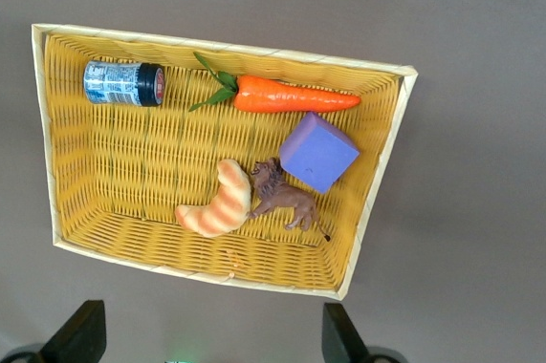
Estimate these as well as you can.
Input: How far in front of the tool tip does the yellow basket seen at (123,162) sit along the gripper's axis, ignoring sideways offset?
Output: About 33.6 centimetres
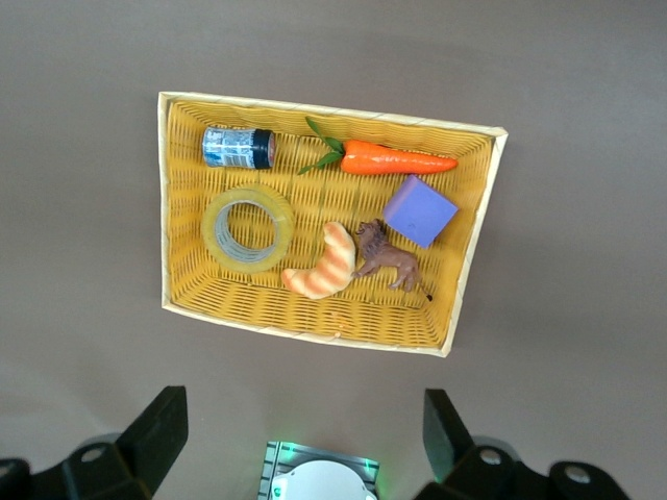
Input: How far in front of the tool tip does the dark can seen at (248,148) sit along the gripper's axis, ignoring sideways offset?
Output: About 32.8 centimetres
